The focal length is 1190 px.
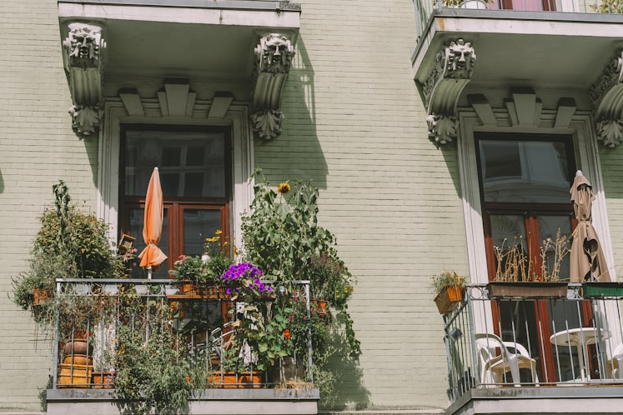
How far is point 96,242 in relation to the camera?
12518 millimetres

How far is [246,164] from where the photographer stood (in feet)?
45.2

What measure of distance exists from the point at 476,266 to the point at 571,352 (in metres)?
1.42

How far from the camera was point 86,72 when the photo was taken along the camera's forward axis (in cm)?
1317

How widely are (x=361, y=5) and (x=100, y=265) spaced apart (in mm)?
4777

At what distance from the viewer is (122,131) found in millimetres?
13980

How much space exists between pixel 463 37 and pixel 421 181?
174 centimetres

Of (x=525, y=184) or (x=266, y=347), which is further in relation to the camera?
(x=525, y=184)

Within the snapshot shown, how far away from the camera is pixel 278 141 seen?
549 inches

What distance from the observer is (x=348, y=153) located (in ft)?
45.9

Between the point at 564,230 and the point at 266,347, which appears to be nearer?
the point at 266,347

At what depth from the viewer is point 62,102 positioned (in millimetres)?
13810

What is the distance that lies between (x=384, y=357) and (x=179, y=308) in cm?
242

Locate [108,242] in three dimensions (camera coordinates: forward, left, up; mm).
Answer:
(13033, 2205, -376)

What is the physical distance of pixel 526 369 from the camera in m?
13.2

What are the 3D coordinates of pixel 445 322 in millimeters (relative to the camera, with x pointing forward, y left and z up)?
(13228, -1486, -1269)

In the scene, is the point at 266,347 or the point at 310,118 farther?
the point at 310,118

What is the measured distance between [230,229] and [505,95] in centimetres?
379

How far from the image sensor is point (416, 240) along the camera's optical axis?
44.8 ft

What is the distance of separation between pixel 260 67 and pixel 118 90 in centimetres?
181

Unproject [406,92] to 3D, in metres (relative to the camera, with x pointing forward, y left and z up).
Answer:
(14.41, -1.15, 1.39)
